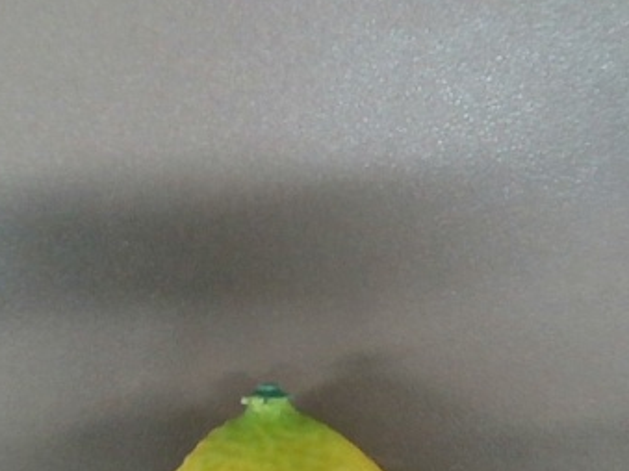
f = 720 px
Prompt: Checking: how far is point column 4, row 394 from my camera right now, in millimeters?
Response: 158 mm

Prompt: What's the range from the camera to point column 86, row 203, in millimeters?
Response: 152 mm

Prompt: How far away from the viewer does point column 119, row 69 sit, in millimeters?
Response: 149 mm

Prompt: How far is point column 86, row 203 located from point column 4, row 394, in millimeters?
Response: 47 mm

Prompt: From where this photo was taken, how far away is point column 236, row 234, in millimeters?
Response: 152 mm

